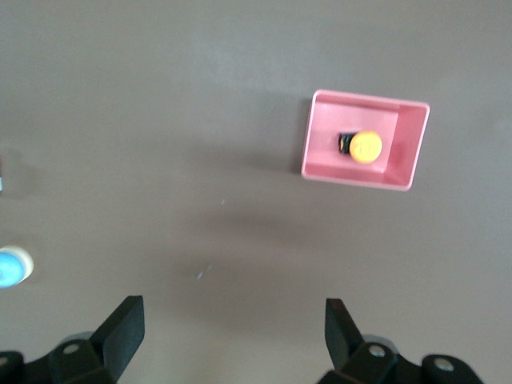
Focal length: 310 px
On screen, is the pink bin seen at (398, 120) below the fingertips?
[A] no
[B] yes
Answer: [A] no
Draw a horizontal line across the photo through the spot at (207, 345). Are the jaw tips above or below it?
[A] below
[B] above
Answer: [B] above
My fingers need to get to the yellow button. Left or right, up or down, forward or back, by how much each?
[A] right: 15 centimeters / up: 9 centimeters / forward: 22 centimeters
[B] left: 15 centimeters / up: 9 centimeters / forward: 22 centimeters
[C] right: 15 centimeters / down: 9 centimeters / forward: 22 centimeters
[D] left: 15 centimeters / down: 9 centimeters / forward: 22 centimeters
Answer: [A] right: 15 centimeters / up: 9 centimeters / forward: 22 centimeters
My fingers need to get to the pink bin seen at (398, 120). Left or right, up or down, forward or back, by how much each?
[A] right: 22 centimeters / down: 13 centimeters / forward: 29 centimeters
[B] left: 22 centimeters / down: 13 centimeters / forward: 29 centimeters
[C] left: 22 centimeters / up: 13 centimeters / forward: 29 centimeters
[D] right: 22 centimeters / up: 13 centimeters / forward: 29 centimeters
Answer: [D] right: 22 centimeters / up: 13 centimeters / forward: 29 centimeters
